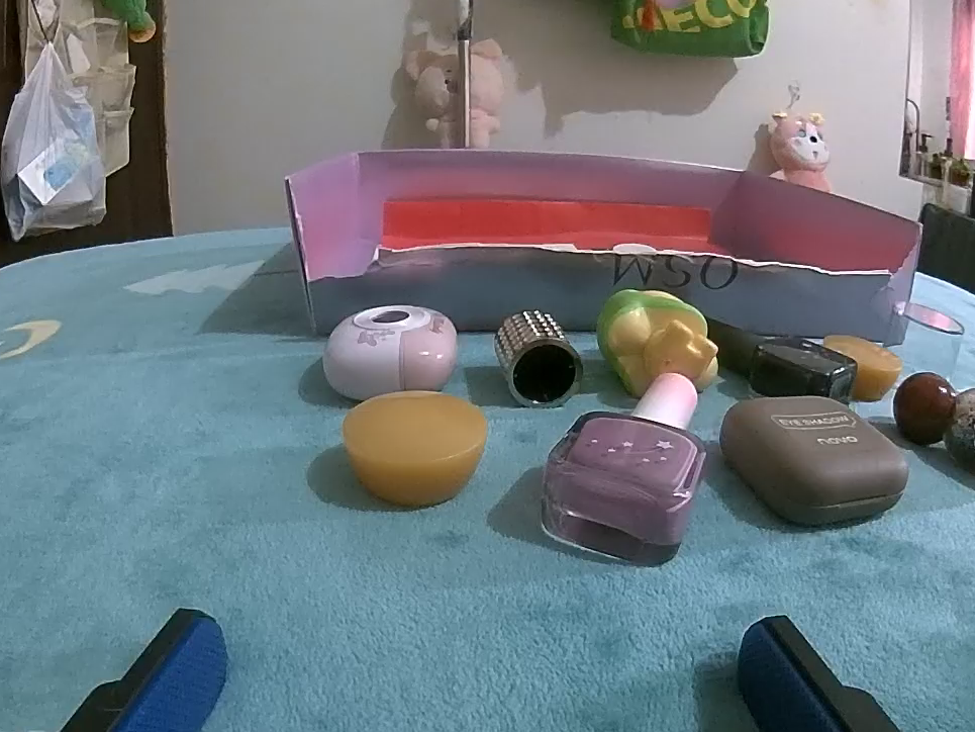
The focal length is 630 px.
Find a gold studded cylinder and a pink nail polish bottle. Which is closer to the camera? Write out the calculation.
Gold studded cylinder: at (543, 370), depth ≈ 20.6 cm
Pink nail polish bottle: at (621, 479), depth ≈ 13.6 cm
Depths: 13.6 < 20.6
Closer to the camera: pink nail polish bottle
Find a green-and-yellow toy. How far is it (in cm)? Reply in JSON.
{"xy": [649, 334], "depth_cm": 20.0}
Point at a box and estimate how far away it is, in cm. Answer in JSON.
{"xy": [784, 234], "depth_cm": 39.3}
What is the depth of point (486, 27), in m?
1.08
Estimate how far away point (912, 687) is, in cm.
9.7
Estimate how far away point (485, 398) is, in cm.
20.9
